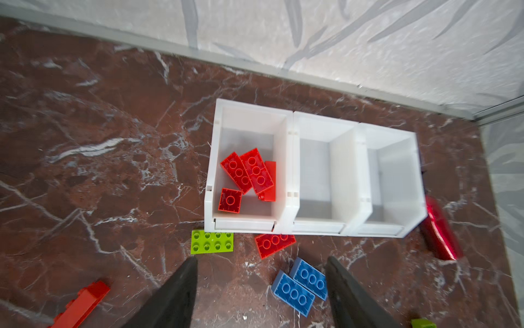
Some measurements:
If a text caption were centered exactly between the green brick near [206, 242] and the blue brick near [286, 288], on which side of the caption would the blue brick near [286, 288] be: right or left?
right

To check whether a tray fits between them, you run a ruler from the blue brick near [286, 288] toward the green brick near [206, 242]. Which way in the picture does it point, right or left?
left

